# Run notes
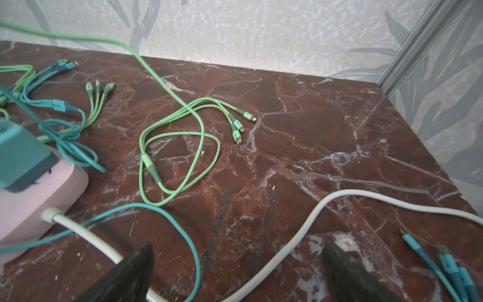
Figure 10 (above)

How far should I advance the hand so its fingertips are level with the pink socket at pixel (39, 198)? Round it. 2 inches.
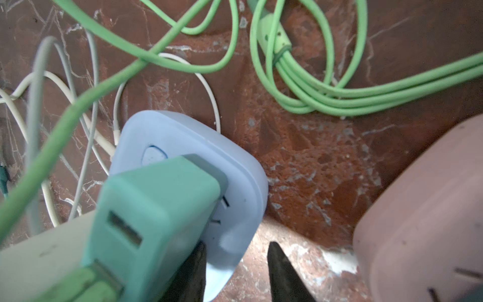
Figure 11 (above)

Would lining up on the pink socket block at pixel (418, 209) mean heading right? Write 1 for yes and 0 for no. 1
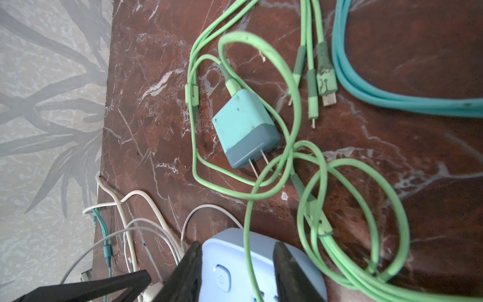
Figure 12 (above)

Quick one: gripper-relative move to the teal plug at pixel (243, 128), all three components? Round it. 0 inches to the right / 2 inches up / 2 inches forward.
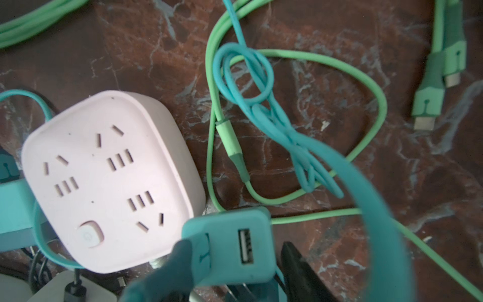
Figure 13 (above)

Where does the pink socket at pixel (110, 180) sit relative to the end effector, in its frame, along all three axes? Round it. 3 inches to the left / 1 inch up / 1 inch forward.
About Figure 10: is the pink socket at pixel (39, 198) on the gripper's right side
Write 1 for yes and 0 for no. 0
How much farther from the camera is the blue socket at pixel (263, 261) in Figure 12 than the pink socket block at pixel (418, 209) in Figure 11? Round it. 2 inches.
